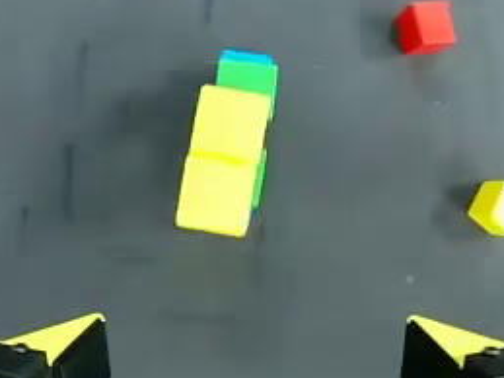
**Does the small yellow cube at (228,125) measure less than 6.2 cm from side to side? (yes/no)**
yes

